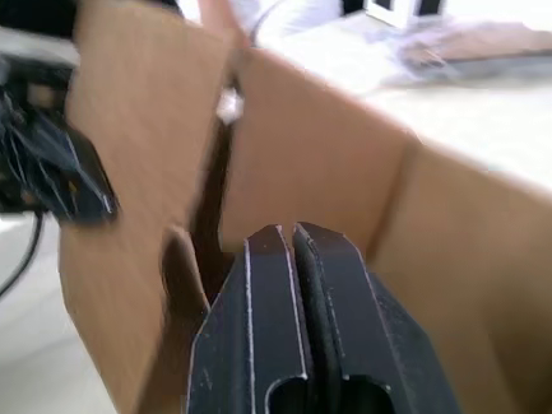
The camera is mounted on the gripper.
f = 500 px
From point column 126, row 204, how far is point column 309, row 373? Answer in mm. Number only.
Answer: 81
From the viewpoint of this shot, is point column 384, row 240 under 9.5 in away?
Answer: yep
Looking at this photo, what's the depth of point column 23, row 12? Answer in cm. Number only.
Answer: 18.5
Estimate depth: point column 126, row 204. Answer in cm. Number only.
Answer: 12.7
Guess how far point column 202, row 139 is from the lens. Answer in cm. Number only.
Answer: 9.5
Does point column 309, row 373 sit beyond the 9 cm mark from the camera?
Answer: nope
